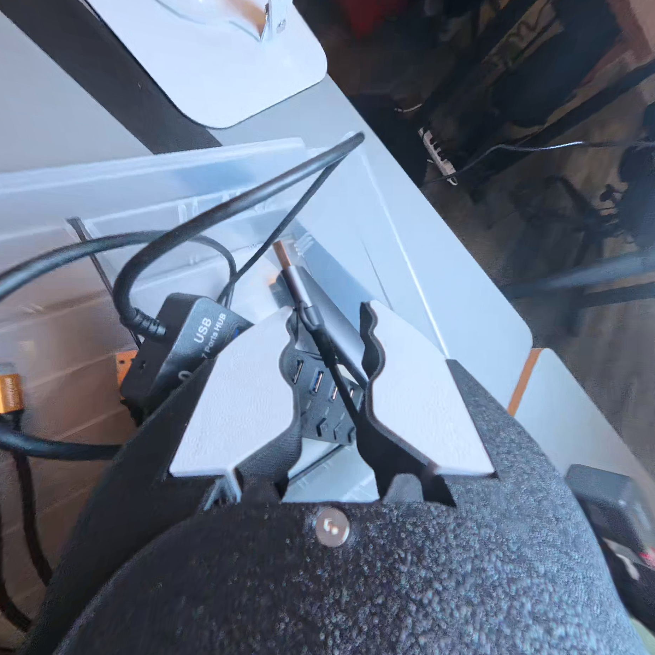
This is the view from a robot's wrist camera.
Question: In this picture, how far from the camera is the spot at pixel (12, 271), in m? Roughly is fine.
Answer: The camera is 0.07 m from the spot at pixel (12, 271).

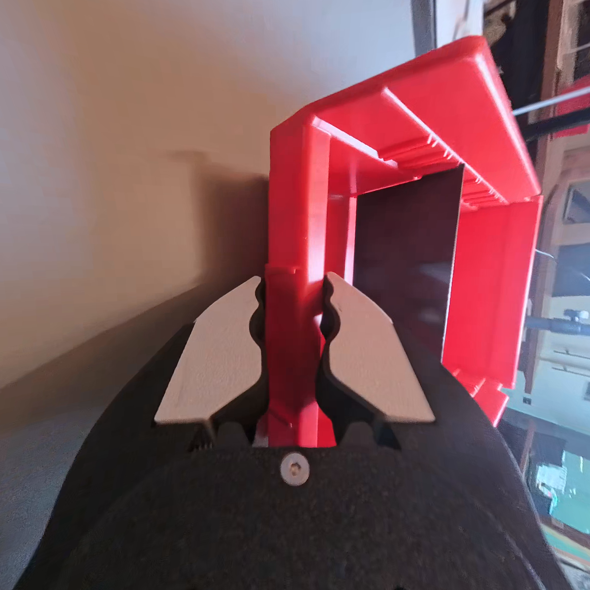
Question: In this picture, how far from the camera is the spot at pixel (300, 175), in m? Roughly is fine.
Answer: The camera is 0.10 m from the spot at pixel (300, 175).

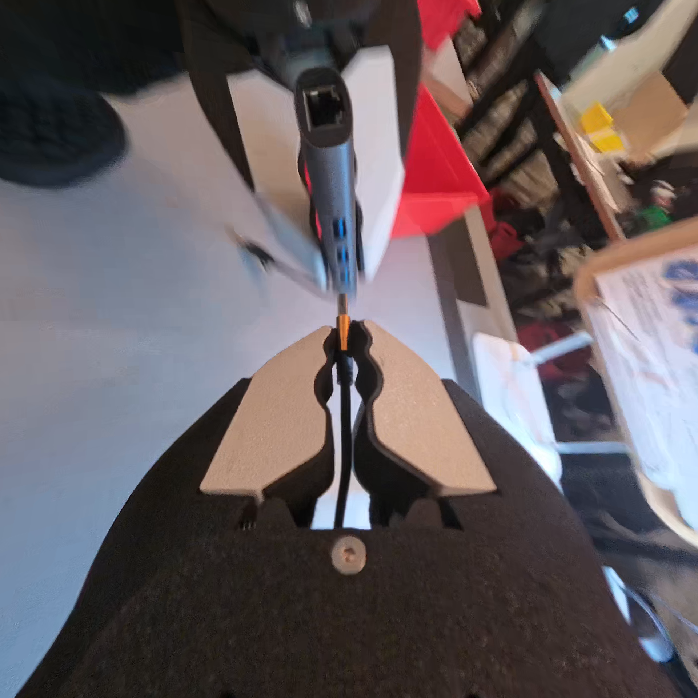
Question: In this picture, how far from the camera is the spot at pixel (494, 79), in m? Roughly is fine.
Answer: The camera is 2.35 m from the spot at pixel (494, 79).

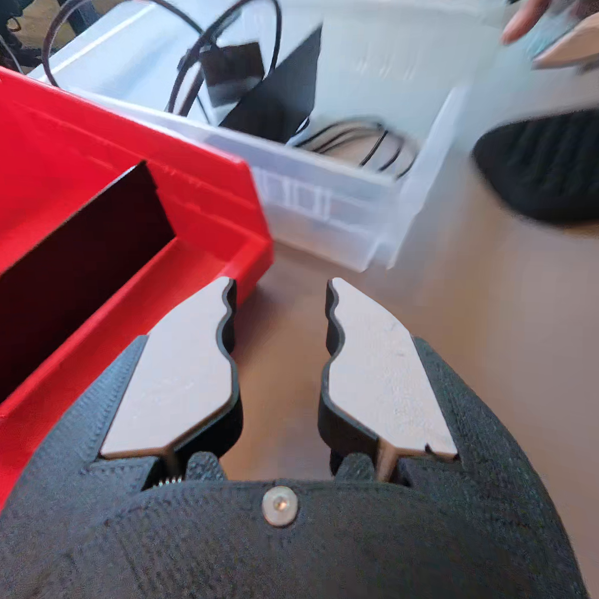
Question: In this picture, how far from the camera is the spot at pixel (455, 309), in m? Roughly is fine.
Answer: The camera is 0.24 m from the spot at pixel (455, 309).

